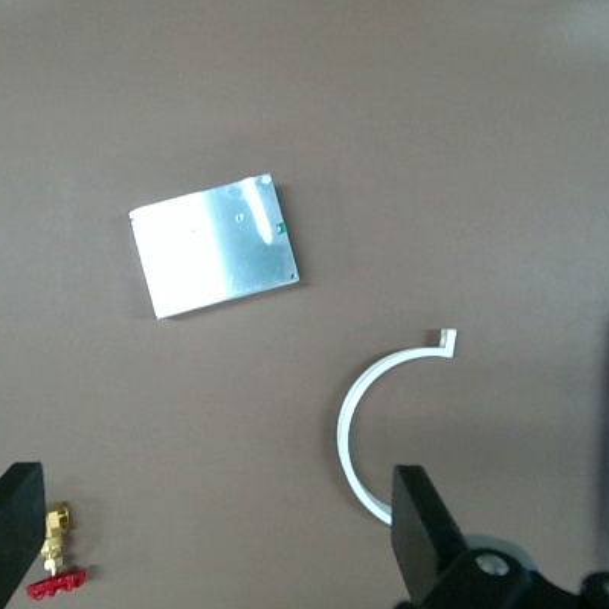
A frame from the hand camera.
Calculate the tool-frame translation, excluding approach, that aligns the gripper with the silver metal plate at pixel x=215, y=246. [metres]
Left 0.025 metres, up 0.054 metres

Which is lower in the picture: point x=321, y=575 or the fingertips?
Point x=321, y=575

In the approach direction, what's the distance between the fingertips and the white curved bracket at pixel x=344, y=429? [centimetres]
35.3 centimetres

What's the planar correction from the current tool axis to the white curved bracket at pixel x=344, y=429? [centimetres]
Right 8.9 centimetres, down 10.8 centimetres

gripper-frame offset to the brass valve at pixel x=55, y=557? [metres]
Left 0.171 metres, down 0.226 metres, forward 0.348 metres

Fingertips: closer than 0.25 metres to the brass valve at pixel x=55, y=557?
No

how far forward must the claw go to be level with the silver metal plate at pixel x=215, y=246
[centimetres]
36.4 centimetres

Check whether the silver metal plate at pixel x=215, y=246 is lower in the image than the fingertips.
No

